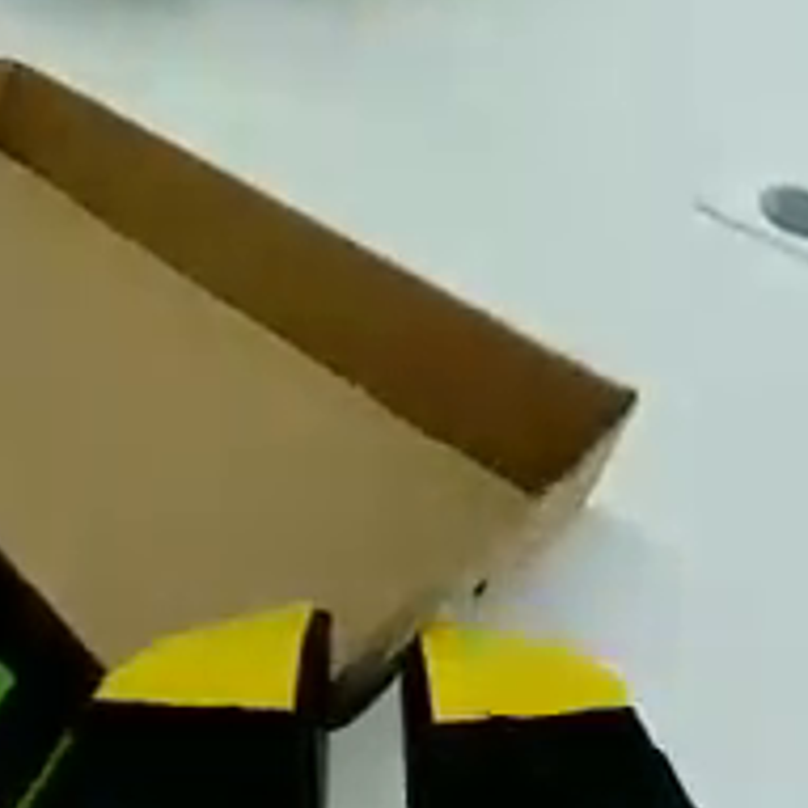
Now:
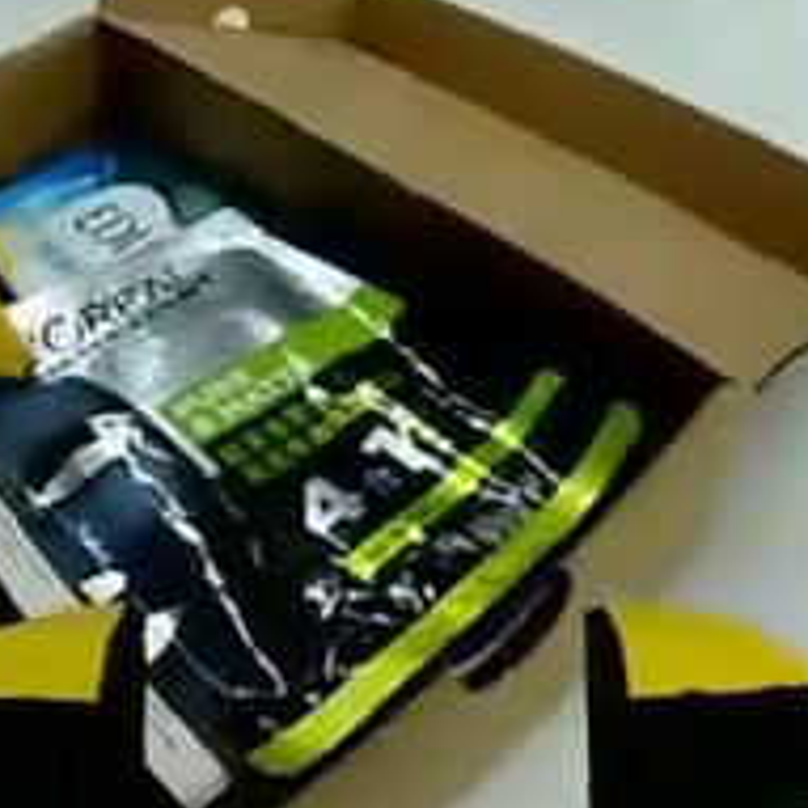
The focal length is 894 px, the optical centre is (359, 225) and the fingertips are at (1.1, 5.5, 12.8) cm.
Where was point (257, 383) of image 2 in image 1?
out of view
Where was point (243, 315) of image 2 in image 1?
out of view
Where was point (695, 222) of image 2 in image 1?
[355, 394]
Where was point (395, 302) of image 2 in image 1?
out of view
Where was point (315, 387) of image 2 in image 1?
out of view
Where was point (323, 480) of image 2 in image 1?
out of view
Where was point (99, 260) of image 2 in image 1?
out of view
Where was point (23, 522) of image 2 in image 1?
out of view
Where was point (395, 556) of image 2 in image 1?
out of view
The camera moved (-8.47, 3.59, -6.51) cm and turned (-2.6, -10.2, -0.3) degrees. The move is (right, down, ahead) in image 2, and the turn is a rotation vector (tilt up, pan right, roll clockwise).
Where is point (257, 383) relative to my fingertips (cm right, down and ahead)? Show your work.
Same point in image 1: out of view, so can't triangulate
Depth by eye ≈ 22.5 cm
Right of the camera = (x − centre x) × depth ÷ focal length = (257 − 359) × 22.5 ÷ 894 = -2.6 cm
Down from the camera = (y − centre y) × depth ÷ focal length = (383 − 225) × 22.5 ÷ 894 = 4.0 cm
From the fingertips = (right, down, depth) − fingertips = (-2.6, 4.0, 22.5) − (1.1, 5.5, 12.8) = (-3.7, -1.5, 9.7) cm
Between the fingers? no
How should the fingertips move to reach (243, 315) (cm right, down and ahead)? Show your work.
Same point in image 1: out of view, so can't triangulate
Depth by eye ≈ 24.9 cm
Right of the camera = (x − centre x) × depth ÷ focal length = (243 − 359) × 24.9 ÷ 894 = -3.2 cm
Down from the camera = (y − centre y) × depth ÷ focal length = (315 − 225) × 24.9 ÷ 894 = 2.5 cm
From the fingertips = (right, down, depth) − fingertips = (-3.2, 2.5, 24.9) − (1.1, 5.5, 12.8) = (-4.3, -3.0, 12.1) cm
Between the fingers? no
